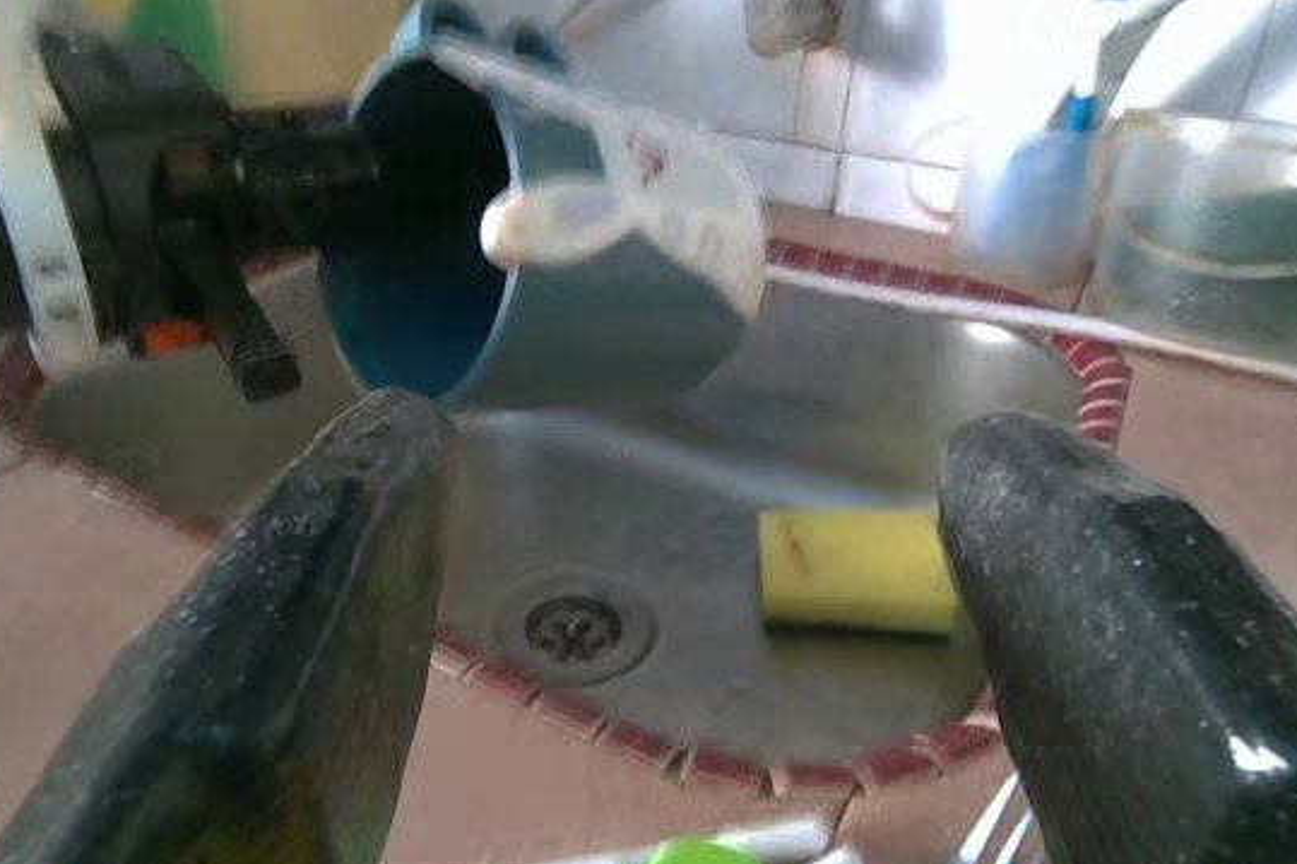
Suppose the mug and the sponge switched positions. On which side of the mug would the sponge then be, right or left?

Left.

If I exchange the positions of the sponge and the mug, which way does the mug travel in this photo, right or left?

Right.

